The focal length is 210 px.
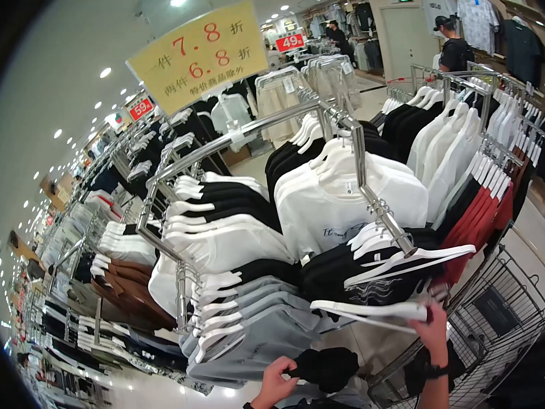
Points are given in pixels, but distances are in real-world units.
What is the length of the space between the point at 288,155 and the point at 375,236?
1.361 ft

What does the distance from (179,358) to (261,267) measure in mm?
511

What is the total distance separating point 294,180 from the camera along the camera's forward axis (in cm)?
62.5

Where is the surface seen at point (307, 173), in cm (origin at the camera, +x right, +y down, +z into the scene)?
(10.1, -9.0, 59.3)

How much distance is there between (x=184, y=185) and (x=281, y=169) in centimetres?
35.5

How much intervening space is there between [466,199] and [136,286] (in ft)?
4.717

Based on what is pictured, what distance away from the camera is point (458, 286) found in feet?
3.293

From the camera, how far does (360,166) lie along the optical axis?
0.442 meters

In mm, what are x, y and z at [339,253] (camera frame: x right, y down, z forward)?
(194, 144, 579)

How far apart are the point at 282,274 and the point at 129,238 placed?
712mm

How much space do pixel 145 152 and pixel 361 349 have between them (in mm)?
2598

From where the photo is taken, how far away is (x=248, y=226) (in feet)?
2.083

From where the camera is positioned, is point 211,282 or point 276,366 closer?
point 276,366

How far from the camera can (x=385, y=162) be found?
1.747 ft

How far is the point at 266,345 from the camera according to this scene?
0.688 metres

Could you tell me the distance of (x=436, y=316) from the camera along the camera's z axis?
0.298 metres

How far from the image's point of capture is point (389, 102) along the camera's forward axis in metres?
0.981

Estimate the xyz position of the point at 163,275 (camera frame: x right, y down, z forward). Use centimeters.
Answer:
(-35.4, 22.0, 57.6)

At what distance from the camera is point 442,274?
2.203 ft
